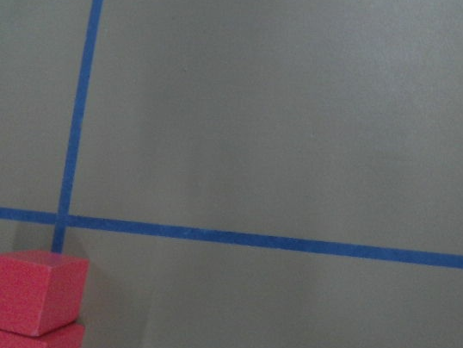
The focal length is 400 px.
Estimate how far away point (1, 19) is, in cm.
35.3
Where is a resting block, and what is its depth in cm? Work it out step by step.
Location: (40, 282)
Endpoints: (44, 251), (44, 332)
Size in pixels = 332 - 251 = 81 px
Actual size ~ 5.9 cm
Distance from the camera = focal length * actual size / size in pixels = 400 * 5.9 / 81 = 29.1 cm
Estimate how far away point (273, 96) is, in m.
0.33
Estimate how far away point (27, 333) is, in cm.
28.1
